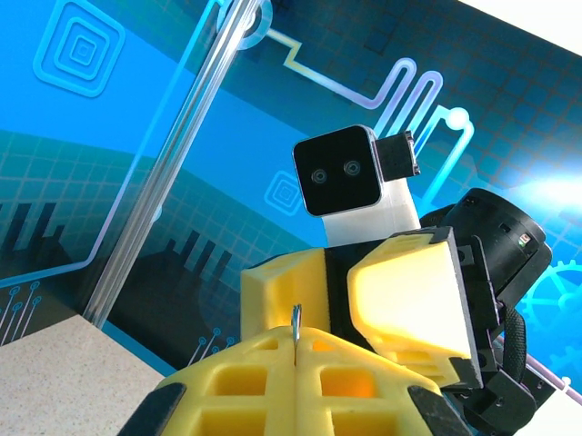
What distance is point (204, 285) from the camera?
2.561 ft

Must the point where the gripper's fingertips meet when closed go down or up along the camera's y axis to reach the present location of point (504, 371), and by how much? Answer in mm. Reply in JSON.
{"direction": "down", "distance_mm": 66}

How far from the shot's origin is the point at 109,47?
1.659 ft

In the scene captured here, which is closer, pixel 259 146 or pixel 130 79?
pixel 130 79

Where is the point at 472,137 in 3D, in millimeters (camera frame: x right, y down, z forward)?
(328, -144, 635)

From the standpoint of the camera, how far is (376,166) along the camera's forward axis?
17.9 cm

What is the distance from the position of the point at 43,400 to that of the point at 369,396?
713 millimetres

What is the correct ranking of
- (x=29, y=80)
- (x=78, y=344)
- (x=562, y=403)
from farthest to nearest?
1. (x=78, y=344)
2. (x=29, y=80)
3. (x=562, y=403)

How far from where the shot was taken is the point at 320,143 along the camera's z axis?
0.188 meters

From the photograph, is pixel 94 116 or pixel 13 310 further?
pixel 13 310

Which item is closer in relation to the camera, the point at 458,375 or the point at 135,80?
the point at 458,375

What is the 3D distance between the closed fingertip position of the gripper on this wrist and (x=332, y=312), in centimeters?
6.8

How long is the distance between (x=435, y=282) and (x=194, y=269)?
732mm

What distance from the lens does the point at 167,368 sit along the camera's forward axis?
2.632 ft

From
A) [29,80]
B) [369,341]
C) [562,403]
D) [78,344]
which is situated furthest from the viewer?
[78,344]

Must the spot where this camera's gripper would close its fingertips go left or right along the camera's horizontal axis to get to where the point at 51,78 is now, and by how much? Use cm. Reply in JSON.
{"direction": "left", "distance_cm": 31.3}

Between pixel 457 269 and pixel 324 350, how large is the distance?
0.063 m

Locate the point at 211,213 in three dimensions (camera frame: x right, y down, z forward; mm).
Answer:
(-171, -8, 763)

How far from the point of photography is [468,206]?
23.1 centimetres

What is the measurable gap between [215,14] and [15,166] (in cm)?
43.5

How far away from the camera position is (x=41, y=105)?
46.2 cm

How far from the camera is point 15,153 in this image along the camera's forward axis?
1.530 feet

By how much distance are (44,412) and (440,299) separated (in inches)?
27.42

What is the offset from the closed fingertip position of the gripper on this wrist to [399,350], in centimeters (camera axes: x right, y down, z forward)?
(3.1, 0.6, 1.3)

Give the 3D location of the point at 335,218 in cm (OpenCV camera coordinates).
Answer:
(2.4, 0.1, 19.4)

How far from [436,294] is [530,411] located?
195mm

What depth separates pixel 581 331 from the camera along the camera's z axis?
0.623m
